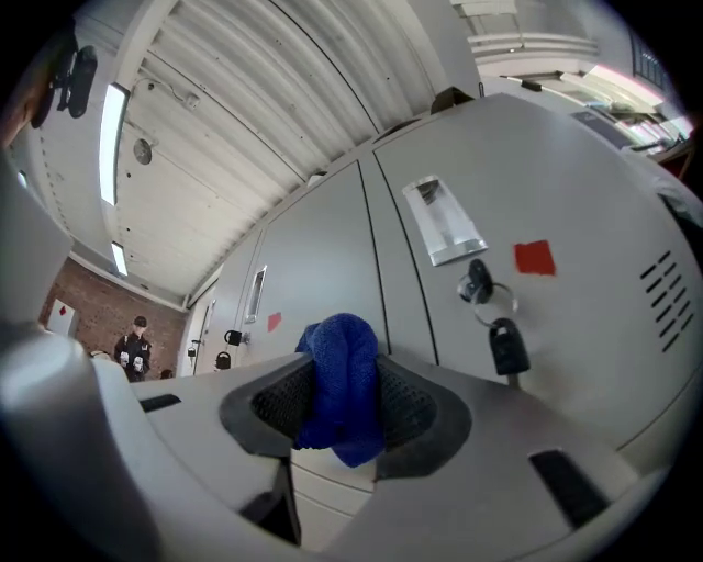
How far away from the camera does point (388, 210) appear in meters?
0.17

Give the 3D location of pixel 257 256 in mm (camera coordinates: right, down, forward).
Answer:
(-203, -46, 338)

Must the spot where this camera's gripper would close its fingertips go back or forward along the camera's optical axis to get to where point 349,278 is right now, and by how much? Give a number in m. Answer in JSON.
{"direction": "forward", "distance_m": 0.055}

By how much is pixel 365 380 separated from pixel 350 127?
145.5 centimetres

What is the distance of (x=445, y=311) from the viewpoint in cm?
10.2

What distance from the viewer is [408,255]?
0.444 feet

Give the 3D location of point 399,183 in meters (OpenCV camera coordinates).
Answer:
(0.059, -0.111, 0.178)

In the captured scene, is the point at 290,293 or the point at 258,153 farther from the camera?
the point at 258,153

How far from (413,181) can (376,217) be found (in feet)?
0.20

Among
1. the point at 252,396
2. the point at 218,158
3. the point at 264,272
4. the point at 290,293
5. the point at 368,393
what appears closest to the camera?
the point at 252,396

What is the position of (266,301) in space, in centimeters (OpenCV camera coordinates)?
(-12.8, 3.8, 23.8)

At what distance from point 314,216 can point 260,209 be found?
165.2 cm

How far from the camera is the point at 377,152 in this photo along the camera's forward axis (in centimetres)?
24.1

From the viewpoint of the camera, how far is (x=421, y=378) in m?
0.07

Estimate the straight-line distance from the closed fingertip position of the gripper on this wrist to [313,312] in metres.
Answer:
0.07

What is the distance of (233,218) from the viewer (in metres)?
1.57

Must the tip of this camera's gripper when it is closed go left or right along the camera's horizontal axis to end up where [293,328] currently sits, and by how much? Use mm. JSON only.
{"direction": "left", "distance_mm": 57}

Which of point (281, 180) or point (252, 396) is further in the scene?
point (281, 180)

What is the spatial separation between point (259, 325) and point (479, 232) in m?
0.28

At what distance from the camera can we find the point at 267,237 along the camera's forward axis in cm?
34.9

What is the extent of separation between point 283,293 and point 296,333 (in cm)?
6.7

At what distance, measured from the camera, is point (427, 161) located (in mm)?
166

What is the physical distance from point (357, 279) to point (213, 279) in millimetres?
3122

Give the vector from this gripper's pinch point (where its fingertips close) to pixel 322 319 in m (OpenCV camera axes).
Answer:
(-0.020, -0.010, 0.054)

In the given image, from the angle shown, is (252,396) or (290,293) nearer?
(252,396)

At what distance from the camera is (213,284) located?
2.39 meters

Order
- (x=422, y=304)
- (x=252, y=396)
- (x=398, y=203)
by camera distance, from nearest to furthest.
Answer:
(x=252, y=396), (x=422, y=304), (x=398, y=203)
